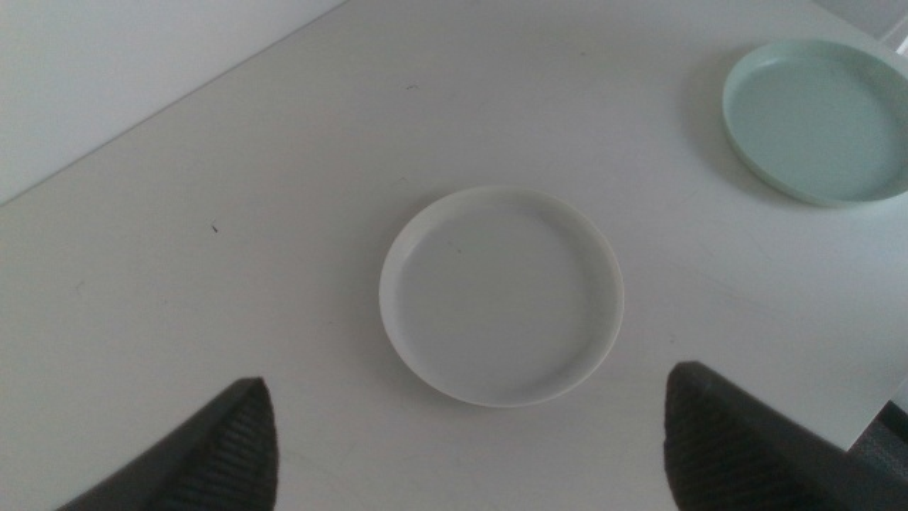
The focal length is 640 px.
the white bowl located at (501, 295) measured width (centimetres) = 19
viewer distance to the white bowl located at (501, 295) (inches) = 20
